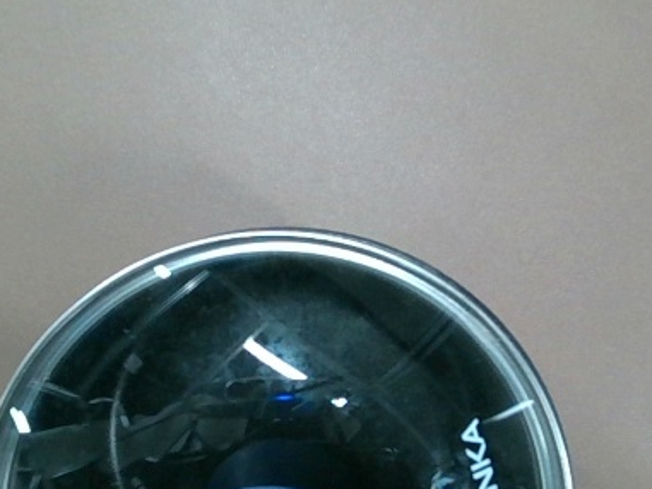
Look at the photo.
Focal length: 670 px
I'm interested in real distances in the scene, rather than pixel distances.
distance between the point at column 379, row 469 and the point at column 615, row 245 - 0.141 metres
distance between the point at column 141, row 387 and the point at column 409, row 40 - 0.170 metres
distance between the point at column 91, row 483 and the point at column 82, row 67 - 0.162 metres
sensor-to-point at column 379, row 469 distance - 0.210 metres
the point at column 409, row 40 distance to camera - 0.273 metres
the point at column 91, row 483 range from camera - 0.204 metres
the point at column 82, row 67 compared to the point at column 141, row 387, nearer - the point at column 141, row 387
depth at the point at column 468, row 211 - 0.273 metres
